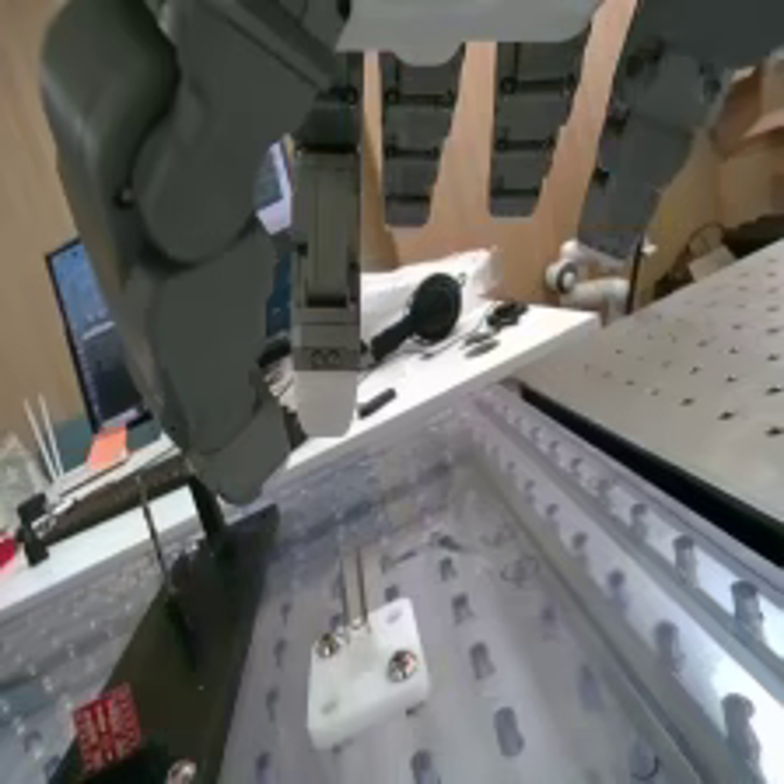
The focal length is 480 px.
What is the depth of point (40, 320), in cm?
261.7
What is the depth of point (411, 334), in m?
1.003
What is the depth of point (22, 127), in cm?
253.1
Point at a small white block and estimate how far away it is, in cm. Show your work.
Pixel: (369, 673)
Edges: (311, 699), (421, 646)
Size in the image = √((421 − 311)² + (699 − 646)²) = 122 px
Real size ≈ 3.9 cm
Depth = focal length × real size / size in the image = 480 × 3.9 / 122 = 15.3 cm
